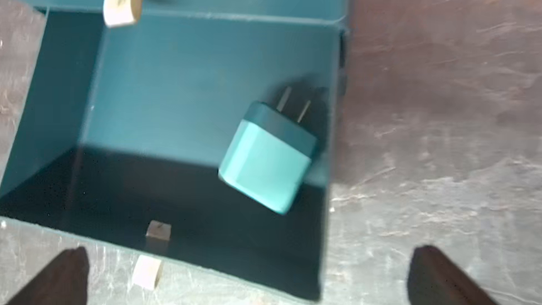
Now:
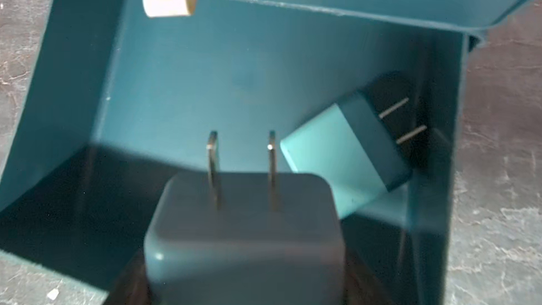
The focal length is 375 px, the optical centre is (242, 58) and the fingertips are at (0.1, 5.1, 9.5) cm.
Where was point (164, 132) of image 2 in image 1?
[138, 131]
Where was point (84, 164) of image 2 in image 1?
[73, 161]
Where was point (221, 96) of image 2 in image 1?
[184, 98]
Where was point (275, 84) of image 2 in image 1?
[226, 85]
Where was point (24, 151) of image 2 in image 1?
[23, 150]
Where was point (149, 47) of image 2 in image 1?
[125, 63]
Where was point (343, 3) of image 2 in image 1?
[247, 10]
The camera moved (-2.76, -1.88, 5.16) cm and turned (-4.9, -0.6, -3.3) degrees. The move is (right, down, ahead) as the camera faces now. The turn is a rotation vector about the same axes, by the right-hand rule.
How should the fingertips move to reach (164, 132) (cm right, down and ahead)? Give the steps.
Match in image 1: (138, 131)
Lens distortion: small
Corrected for the turn = (138, 131) rotated by (4.9, 0.6, 3.3) degrees = (140, 92)
Shift in y = 92 − 132 = -40 px
Pixels from centre = 92 − 58 = 34 px
Depth = (focal length × move down − pixels from centre × move ahead) ÷ shift = (375 × (-1.88) − 34 × 5.16) ÷ (-40) = (-705 − 175.44) ÷ (-40) = -880.44 ÷ (-40) = 22.0 cm
Right of the camera ≈ -4.6 cm
Down from the camera ≈ 4.1 cm
From the fingertips = (right, down, depth) − fingertips = (-4.6, 4.1, 22.0) − (0.1, 5.1, 9.5) = (-4.7, -1.0, 12.5) cm
If I closed now, would that point be between the fingertips? no
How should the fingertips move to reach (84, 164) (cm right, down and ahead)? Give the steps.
Match in image 1: (73, 161)
Lens distortion: small
Corrected for the turn = (73, 161) rotated by (4.9, 0.6, 3.3) degrees = (76, 117)
Shift in y = 117 − 164 = -47 px
Pixels from centre = 117 − 58 = 59 px
Depth = (focal length × move down − pixels from centre × move ahead) ÷ shift = (375 × (-1.88) − 59 × 5.16) ÷ (-47) = (-705 − 304.44) ÷ (-47) = -1009.44 ÷ (-47) = 21.5 cm
Right of the camera ≈ -9.0 cm
Down from the camera ≈ 5.7 cm
From the fingertips = (right, down, depth) − fingertips = (-9.0, 5.7, 21.5) − (0.1, 5.1, 9.5) = (-9.1, 0.6, 12.0) cm
If I closed now, would that point be between the fingertips? no
